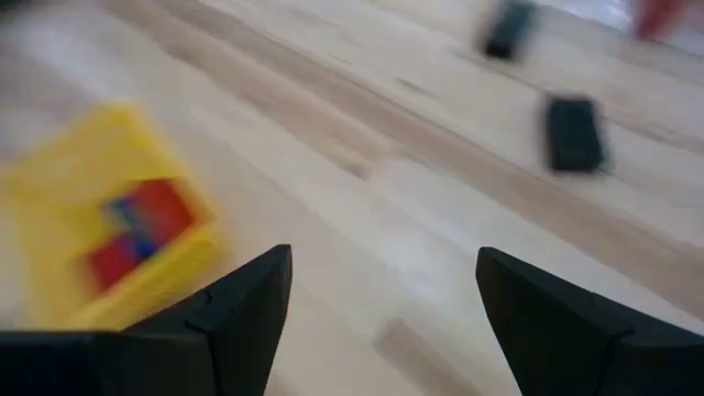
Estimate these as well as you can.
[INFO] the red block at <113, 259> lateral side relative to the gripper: Left.
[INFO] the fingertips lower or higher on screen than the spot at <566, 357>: Higher.
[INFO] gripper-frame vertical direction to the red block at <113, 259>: Down.
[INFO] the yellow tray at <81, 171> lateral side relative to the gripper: Left.
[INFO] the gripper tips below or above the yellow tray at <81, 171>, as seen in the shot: Below.
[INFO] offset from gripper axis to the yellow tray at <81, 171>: Left by 22.8 centimeters, then down by 2.2 centimeters.
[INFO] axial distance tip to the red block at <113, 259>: 12.5 centimeters.
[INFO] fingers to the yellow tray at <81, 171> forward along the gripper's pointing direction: 17.9 centimeters.
